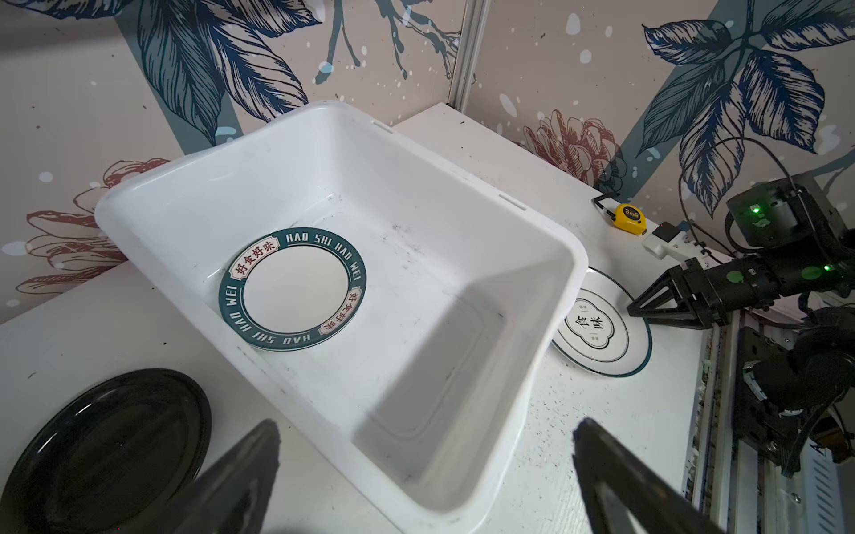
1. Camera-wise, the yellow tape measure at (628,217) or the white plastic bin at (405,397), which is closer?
The white plastic bin.
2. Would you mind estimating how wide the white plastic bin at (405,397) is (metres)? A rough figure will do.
0.42 metres.
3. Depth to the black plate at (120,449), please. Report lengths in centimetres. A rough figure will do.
29 centimetres.
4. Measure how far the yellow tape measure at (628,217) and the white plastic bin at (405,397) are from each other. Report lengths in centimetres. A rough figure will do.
54 centimetres.
